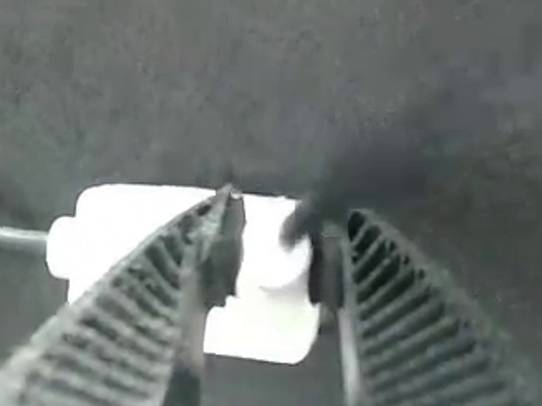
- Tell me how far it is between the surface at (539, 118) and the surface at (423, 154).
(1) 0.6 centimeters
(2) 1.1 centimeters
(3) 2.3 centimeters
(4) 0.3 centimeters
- (3) 2.3 centimeters
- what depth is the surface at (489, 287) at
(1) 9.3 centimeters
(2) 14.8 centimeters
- (2) 14.8 centimeters
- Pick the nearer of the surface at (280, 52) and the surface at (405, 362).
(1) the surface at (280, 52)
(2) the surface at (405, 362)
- (2) the surface at (405, 362)
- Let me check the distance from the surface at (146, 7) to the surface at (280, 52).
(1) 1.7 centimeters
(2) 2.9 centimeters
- (2) 2.9 centimeters
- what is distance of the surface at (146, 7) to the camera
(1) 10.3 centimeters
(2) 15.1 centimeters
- (2) 15.1 centimeters
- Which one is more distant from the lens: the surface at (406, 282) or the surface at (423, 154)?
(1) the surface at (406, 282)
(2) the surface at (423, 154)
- (2) the surface at (423, 154)
